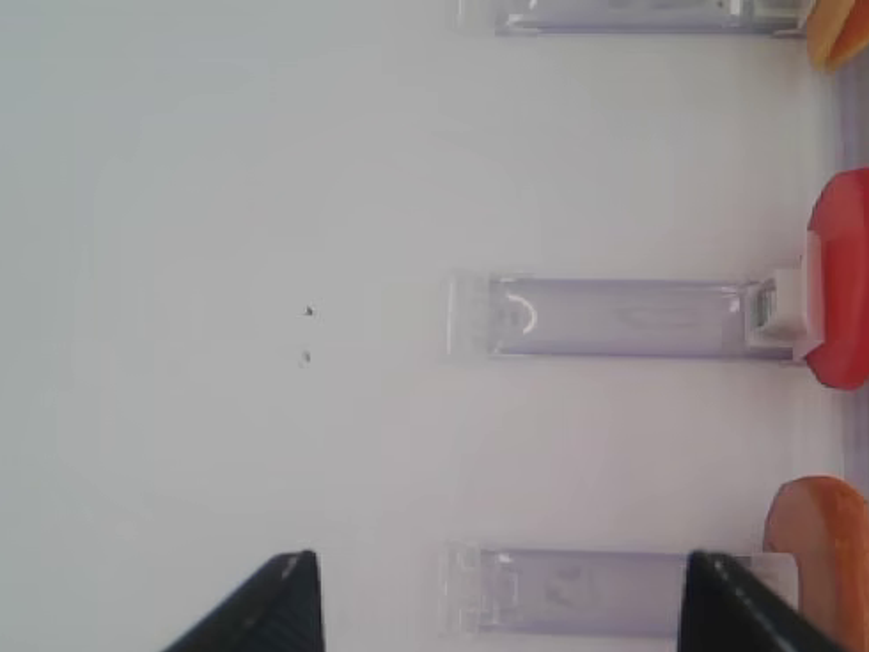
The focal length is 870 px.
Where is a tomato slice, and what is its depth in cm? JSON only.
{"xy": [852, 220], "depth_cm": 30.0}
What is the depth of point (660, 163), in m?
0.379
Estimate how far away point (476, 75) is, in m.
0.388
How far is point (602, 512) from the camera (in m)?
0.356
